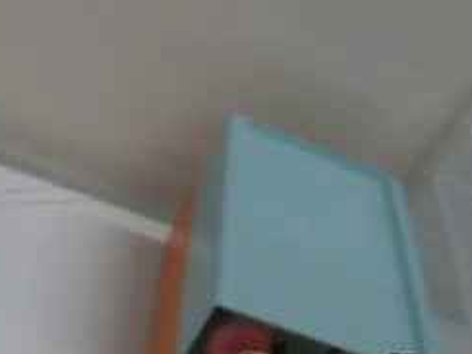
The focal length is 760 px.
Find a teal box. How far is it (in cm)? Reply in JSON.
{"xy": [304, 279], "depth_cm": 49.7}
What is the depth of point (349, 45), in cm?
62.9
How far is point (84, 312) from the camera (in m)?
0.601
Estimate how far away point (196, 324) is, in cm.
47.5
